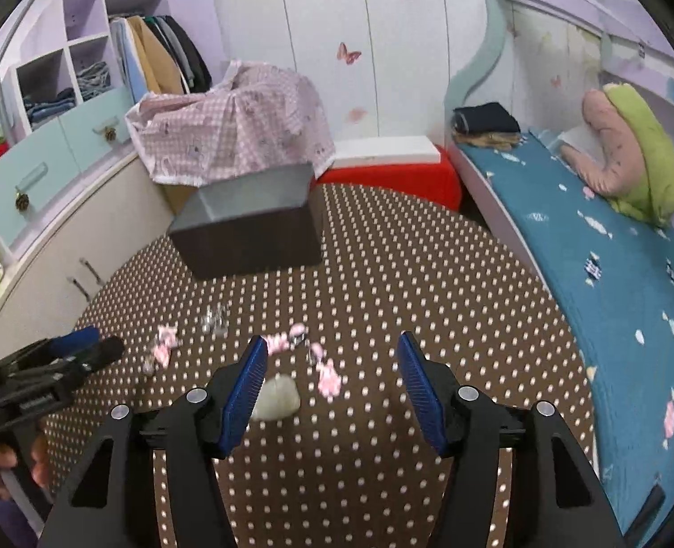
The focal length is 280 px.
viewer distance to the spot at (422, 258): 25.0 cm.
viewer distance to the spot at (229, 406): 7.2 cm.
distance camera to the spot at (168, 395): 18.1 cm.
